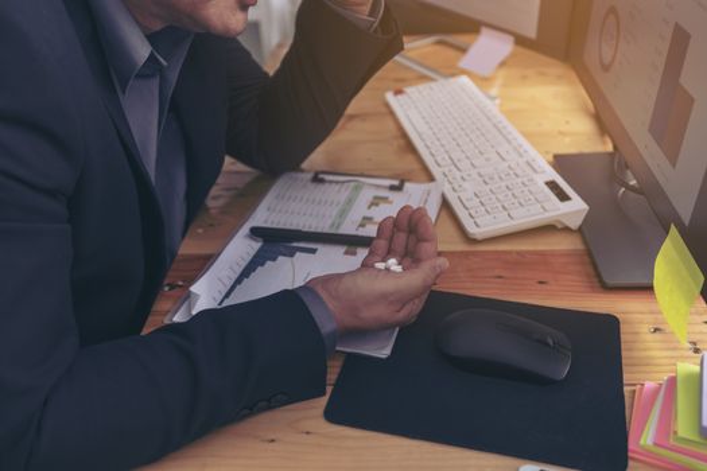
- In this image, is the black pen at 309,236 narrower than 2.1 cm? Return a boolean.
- True
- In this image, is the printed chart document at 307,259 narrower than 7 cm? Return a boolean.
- False
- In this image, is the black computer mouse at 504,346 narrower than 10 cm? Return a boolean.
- True
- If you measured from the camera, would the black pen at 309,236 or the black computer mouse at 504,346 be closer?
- The black computer mouse
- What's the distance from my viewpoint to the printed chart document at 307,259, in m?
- 0.999 m
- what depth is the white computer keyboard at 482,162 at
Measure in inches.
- 44.1 in
